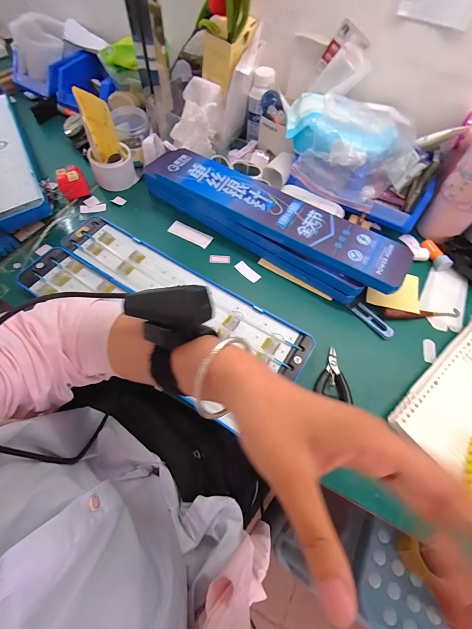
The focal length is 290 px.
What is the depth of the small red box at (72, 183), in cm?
57.6
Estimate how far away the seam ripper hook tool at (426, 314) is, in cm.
46.6
